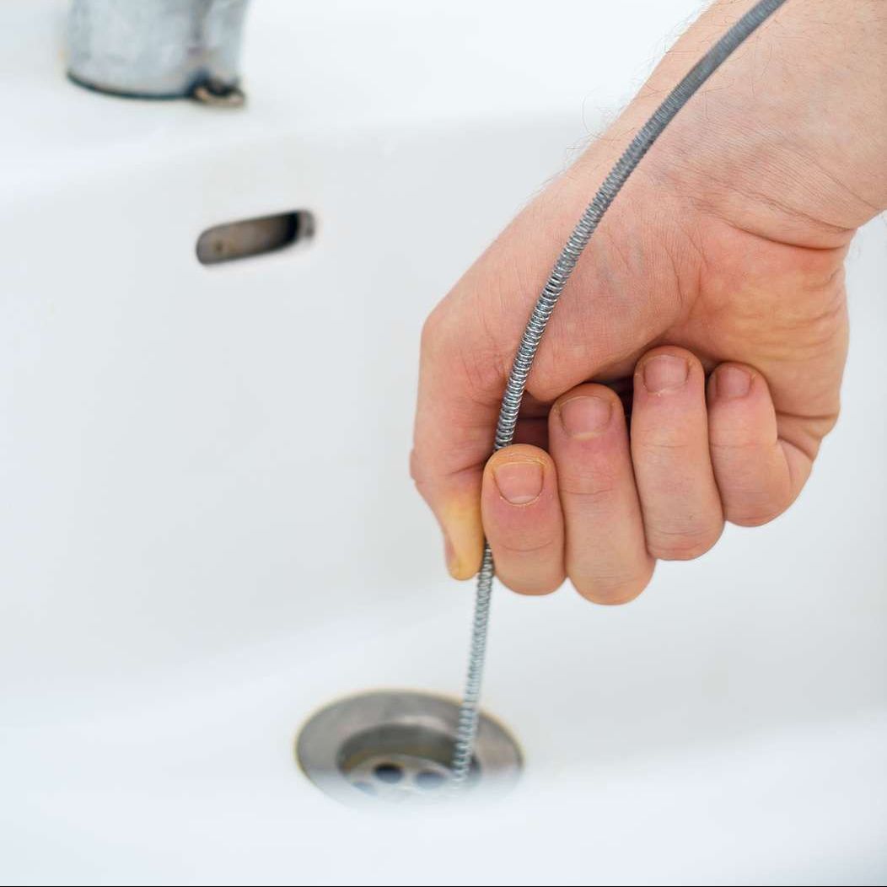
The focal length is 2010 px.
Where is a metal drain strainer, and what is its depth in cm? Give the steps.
Location: (400, 749)
Opposite edges: (297, 744), (518, 755)
Span in the image = sqrt((518 - 297)^2 + (755 - 744)^2) = 221 px
Actual span ≈ 6.6 cm
Distance = focal length * actual span / span in the image = 2010 * 6.6 / 221 = 60.0 cm
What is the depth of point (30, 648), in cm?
54.8
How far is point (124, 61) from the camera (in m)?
0.572
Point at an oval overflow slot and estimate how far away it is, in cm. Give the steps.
Location: (254, 237)
Opposite edges: (194, 250), (314, 223)
Span in the image = sqrt((314 - 194)^2 + (250 - 223)^2) = 123 px
Actual span ≈ 3.5 cm
Distance = focal length * actual span / span in the image = 2010 * 3.5 / 123 = 57.2 cm
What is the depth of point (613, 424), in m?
0.498
